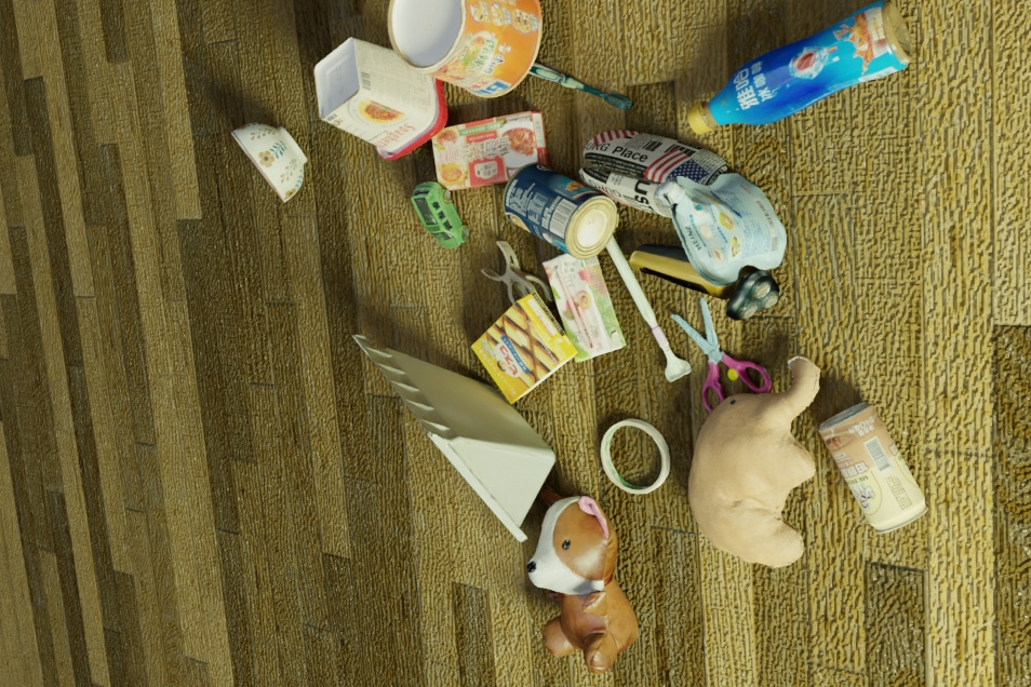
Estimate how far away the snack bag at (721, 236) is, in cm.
93.2
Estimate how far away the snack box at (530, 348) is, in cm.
115.5
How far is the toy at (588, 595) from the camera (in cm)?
114.8
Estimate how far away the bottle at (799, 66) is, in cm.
94.1
